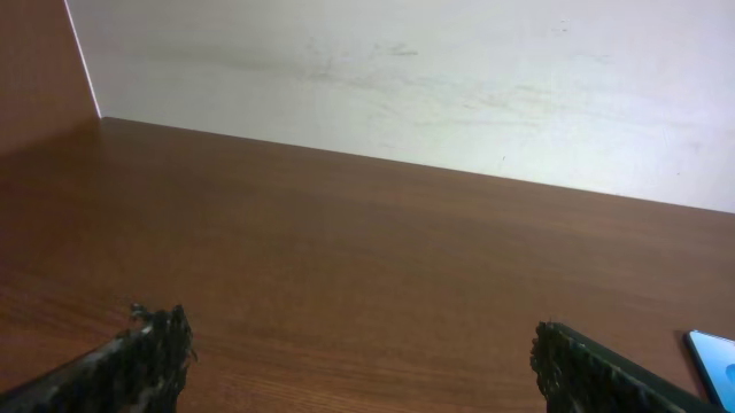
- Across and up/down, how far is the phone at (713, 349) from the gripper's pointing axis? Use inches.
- right 12.0 in / down 7.2 in
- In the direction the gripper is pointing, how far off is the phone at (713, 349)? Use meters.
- roughly 0.168 m
